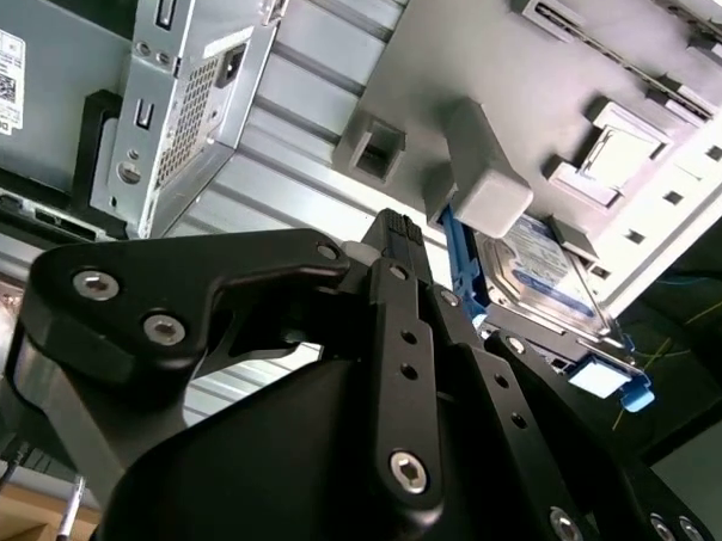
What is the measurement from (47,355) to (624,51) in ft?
1.15

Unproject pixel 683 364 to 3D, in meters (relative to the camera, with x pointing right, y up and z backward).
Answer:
(1.013, -0.297, -1.460)

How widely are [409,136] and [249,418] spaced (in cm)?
30.2

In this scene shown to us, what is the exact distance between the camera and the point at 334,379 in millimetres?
86

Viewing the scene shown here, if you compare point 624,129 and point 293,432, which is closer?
point 293,432

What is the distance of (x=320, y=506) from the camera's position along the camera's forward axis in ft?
0.20

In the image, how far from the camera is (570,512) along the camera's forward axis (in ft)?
0.23

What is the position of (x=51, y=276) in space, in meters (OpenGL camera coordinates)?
(-0.046, -0.001, -0.070)

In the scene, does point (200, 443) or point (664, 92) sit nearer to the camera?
point (200, 443)

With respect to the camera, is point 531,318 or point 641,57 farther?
point 641,57

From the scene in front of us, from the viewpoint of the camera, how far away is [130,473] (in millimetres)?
56

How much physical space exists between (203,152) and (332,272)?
0.24 meters

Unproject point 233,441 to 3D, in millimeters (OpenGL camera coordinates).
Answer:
(-18, -24, -66)

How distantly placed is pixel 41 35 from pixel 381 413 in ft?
0.64

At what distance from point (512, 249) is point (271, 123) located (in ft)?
0.64

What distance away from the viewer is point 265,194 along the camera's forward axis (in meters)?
0.38

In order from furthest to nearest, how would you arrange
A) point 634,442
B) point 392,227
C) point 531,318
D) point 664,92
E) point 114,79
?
point 634,442 > point 664,92 > point 531,318 > point 114,79 > point 392,227

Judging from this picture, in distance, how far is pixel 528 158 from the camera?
1.125 feet

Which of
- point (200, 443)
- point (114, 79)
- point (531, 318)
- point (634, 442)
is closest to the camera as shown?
point (200, 443)

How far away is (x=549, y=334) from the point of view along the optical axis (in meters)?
0.24

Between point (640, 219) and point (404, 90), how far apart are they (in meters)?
0.21

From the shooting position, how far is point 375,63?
0.32 m

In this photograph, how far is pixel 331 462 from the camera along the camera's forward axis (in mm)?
70
